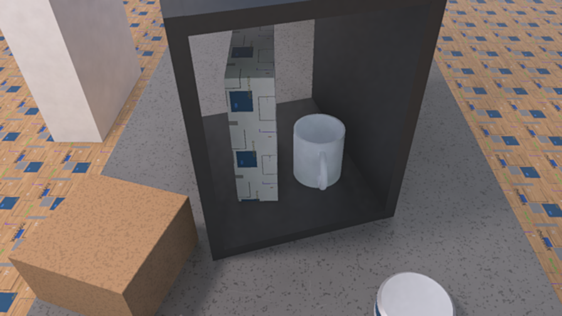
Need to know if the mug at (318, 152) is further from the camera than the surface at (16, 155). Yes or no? no
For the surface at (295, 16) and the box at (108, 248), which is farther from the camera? the box at (108, 248)
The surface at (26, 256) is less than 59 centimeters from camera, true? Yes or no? yes
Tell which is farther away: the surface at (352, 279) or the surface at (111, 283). the surface at (352, 279)
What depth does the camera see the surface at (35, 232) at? around 47.6 centimeters
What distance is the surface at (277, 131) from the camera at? around 72.8 centimeters
